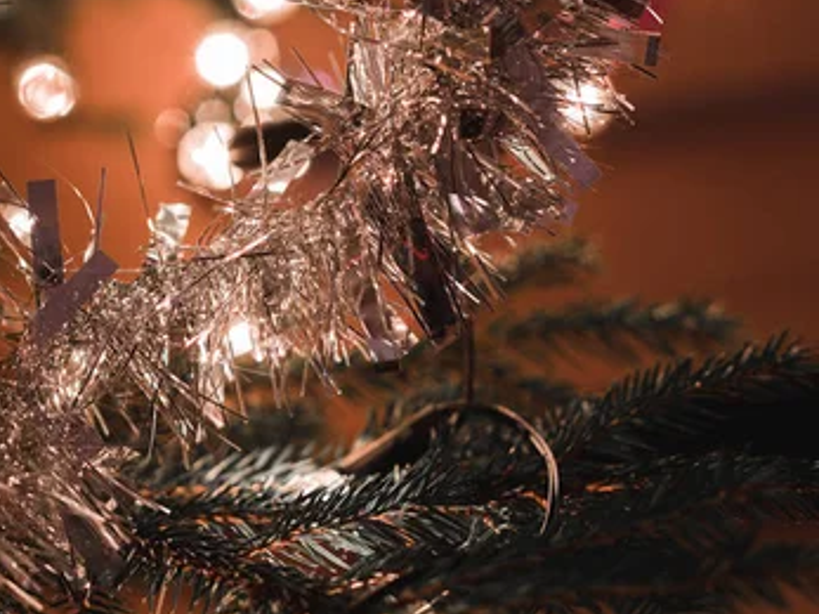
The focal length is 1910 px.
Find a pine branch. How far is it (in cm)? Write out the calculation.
Position in the image: (621, 329)
Edge pixels: (508, 336), (737, 324)
Size in pixels = √((737 - 508)² + (336 - 324)²) = 229 px
True size ≈ 5.5 cm
Distance from the camera = focal length · true size / size in pixels = 1910 · 5.5 / 229 = 45.9 cm
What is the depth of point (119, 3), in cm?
54.0
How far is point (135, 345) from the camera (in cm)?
33.5
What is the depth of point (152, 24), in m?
0.55
